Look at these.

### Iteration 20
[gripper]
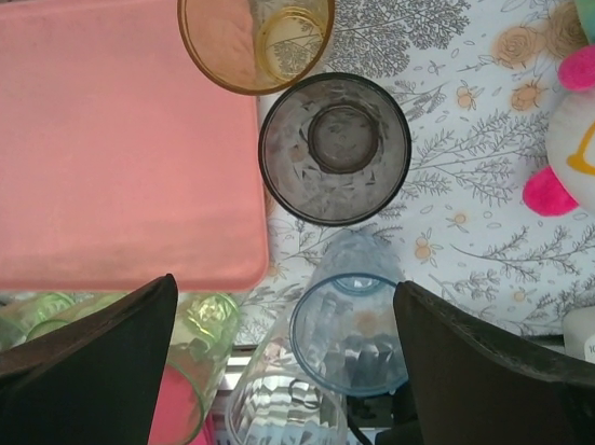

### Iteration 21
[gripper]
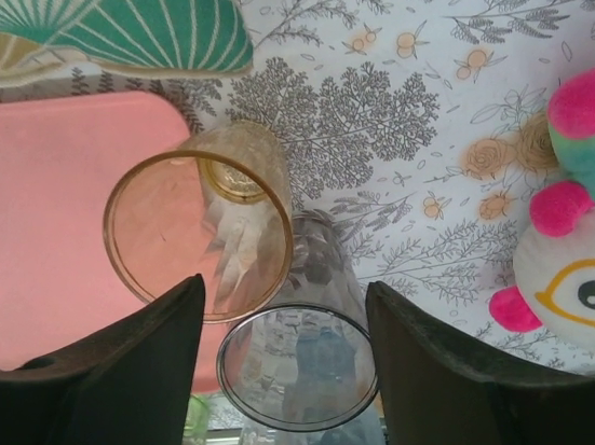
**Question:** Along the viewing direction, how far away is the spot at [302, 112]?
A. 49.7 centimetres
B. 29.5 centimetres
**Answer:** B

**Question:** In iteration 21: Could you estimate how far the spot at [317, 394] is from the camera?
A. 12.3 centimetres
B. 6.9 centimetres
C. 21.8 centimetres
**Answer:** C

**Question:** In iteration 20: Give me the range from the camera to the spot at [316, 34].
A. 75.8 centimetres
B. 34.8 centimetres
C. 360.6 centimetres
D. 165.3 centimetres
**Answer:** B

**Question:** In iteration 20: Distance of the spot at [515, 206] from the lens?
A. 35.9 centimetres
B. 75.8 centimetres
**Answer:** A

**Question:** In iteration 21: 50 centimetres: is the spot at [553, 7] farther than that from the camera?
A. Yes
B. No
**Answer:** B

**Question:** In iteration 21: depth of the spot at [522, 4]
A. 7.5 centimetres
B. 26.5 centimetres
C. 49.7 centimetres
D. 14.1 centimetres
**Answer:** B

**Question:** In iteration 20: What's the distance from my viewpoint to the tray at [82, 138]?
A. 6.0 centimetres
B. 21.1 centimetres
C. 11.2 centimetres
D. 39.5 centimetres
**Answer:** D

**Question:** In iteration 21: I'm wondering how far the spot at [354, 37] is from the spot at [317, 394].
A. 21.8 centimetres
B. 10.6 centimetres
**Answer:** A

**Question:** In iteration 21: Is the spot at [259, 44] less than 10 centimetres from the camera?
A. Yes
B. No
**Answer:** B

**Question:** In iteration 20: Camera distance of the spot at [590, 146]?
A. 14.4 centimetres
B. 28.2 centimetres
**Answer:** B

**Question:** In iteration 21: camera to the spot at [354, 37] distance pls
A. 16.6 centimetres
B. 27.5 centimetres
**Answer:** B

